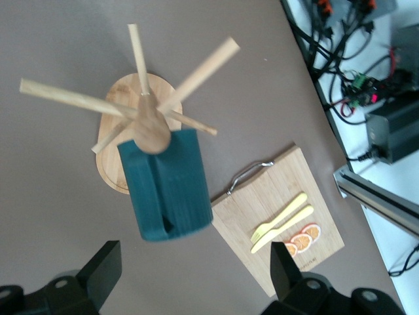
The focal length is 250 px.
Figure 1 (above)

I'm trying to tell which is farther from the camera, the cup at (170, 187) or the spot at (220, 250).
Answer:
the spot at (220, 250)
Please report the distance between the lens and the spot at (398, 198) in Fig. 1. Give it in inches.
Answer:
18.2 inches
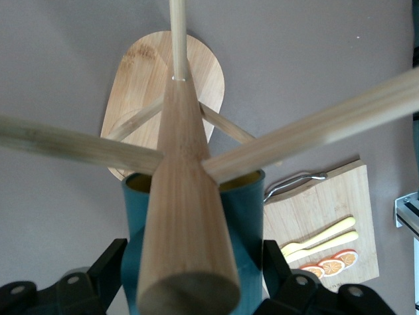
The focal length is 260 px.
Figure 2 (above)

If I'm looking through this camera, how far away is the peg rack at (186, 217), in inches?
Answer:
2.6 inches
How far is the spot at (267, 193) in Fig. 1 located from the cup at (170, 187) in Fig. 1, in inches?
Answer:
14.2 inches
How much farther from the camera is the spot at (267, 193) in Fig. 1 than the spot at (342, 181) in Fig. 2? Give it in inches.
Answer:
5.2 inches
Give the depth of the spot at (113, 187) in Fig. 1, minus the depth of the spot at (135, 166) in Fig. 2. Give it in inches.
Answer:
14.5 inches
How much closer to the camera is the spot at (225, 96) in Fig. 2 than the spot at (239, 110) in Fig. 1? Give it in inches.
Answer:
5.8 inches
